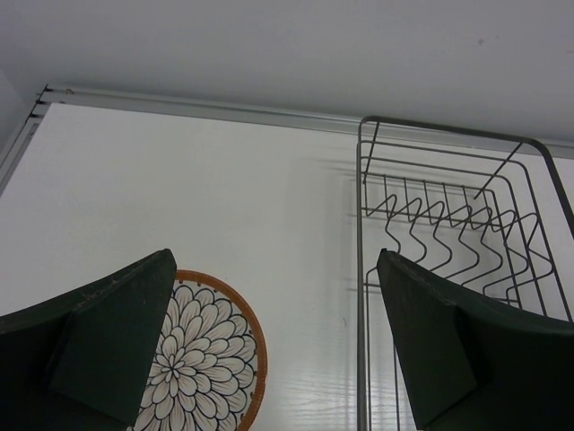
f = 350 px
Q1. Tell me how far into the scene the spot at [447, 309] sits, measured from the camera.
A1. Its depth is about 8.4 centimeters.

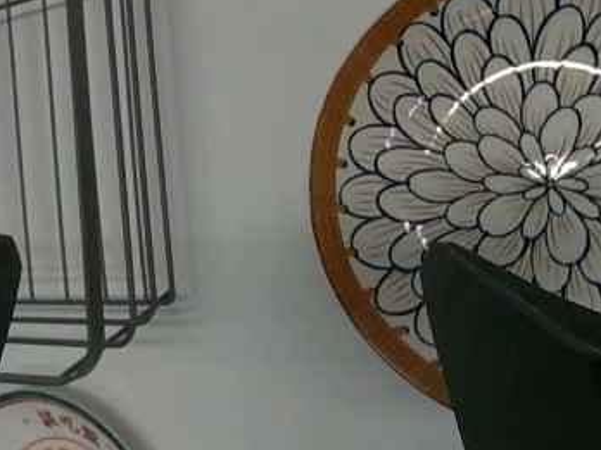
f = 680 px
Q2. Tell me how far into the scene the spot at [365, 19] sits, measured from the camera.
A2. Its depth is about 33.9 centimeters.

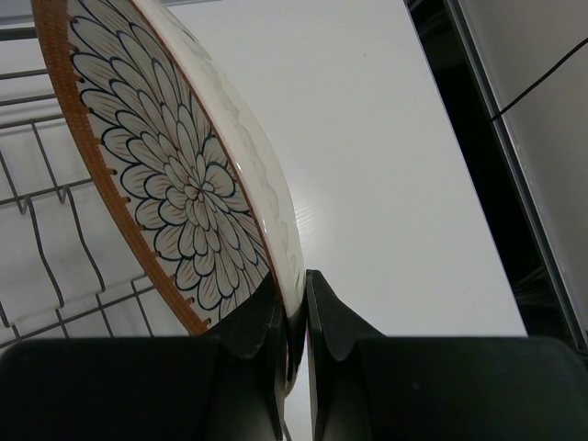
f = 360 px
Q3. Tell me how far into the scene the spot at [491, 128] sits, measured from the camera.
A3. Its depth is about 70.5 centimeters.

